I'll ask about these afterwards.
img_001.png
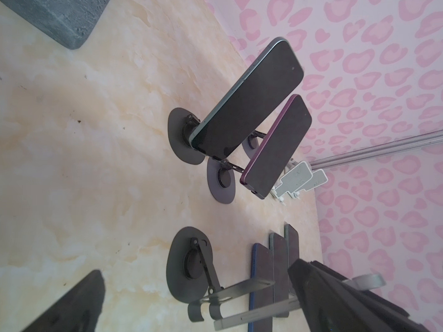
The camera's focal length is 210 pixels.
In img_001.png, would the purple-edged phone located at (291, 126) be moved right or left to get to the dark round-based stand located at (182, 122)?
left

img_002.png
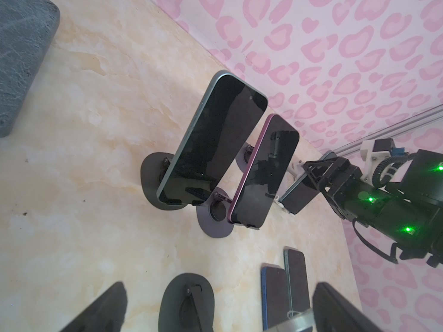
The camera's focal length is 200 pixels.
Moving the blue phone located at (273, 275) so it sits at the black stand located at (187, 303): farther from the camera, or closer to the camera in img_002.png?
closer

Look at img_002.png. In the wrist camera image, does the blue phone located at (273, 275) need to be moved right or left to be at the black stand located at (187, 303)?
left

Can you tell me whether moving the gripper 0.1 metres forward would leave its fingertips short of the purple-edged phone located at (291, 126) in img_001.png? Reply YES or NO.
YES

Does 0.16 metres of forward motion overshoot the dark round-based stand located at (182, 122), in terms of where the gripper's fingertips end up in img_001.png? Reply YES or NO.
NO

